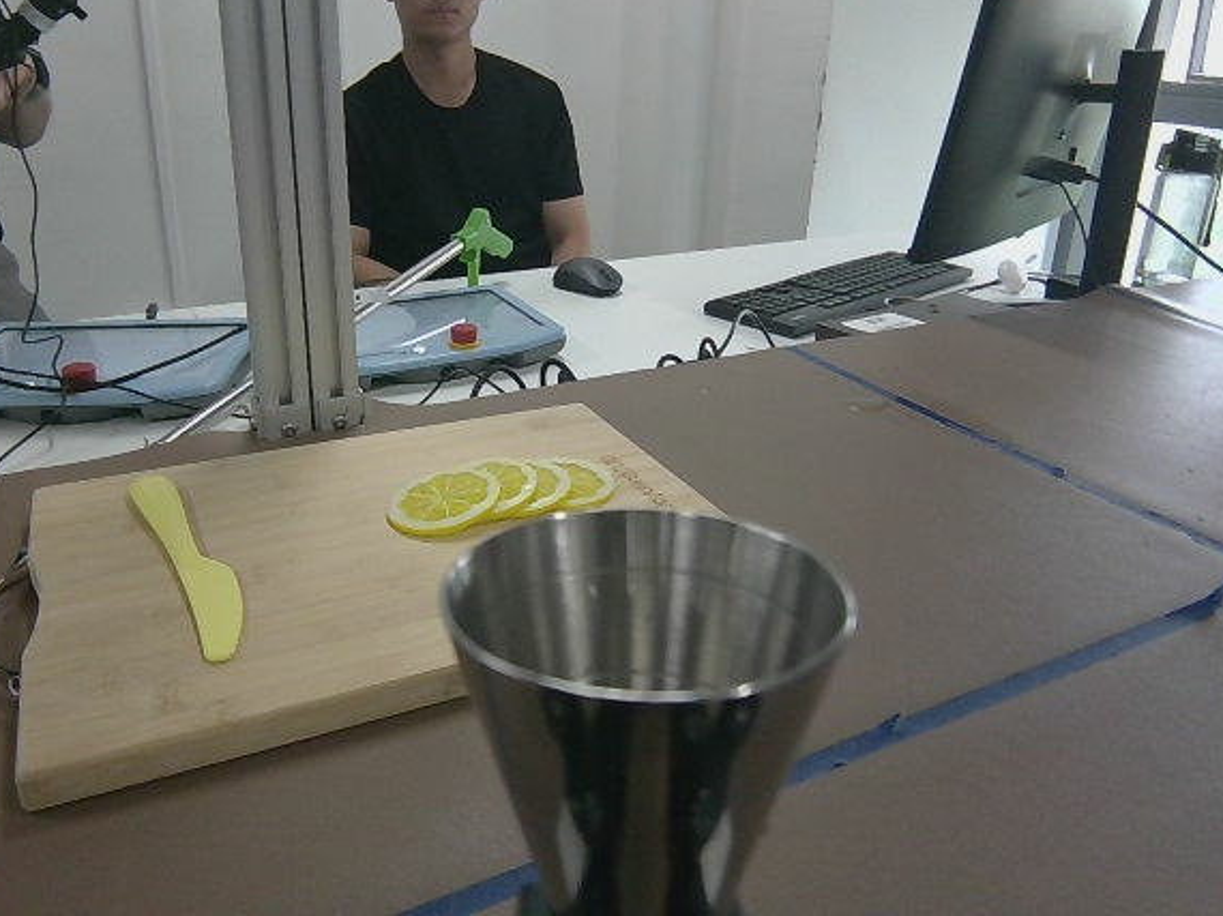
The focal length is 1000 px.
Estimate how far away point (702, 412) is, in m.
0.695
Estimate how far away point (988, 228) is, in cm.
104.7
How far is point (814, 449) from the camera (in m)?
0.640
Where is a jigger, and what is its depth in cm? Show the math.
Position in the image: (653, 739)
Endpoints: (479, 713), (809, 713)
Apparent size = 809 - 479 = 330 px
Physical size ≈ 5.7 cm
Distance = focal length * physical size / apparent size = 1000 * 5.7 / 330 = 17.3 cm
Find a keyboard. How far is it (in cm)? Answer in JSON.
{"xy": [792, 305], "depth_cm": 125.8}
